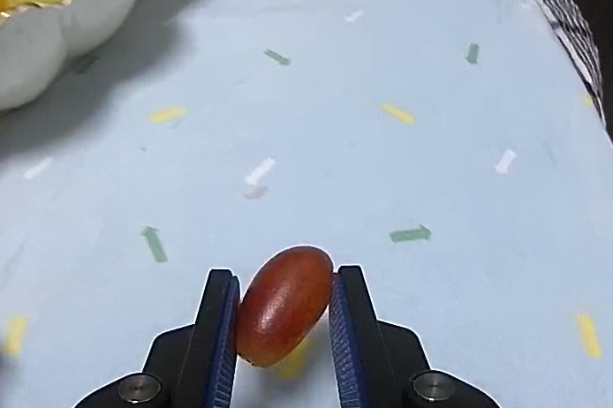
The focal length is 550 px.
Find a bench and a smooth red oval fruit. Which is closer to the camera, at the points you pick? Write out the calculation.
Bench: at (363, 81), depth ~ 23.8 cm
Smooth red oval fruit: at (283, 306), depth ~ 11.1 cm
Compare the depths: 11.1 < 23.8
Answer: smooth red oval fruit
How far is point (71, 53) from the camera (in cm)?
22.7
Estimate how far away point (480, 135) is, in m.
0.21
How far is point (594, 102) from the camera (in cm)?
22.9
